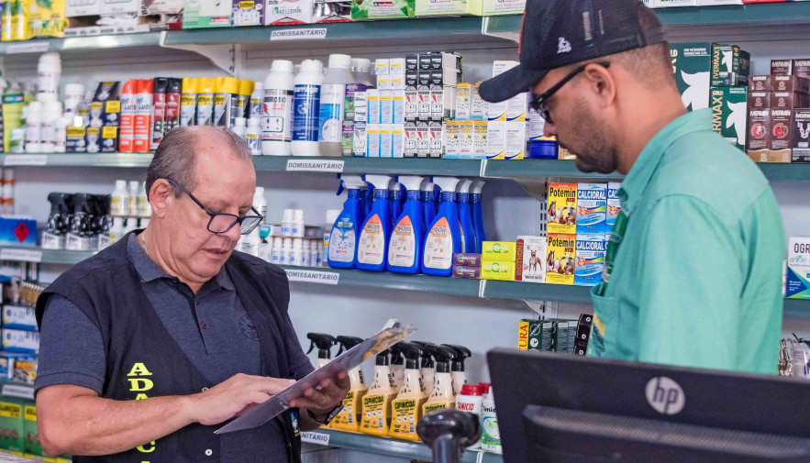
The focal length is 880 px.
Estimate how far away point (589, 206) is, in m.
2.812
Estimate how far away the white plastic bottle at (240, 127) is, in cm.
346.3
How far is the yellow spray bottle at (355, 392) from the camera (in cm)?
317.9
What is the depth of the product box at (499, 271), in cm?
297.5
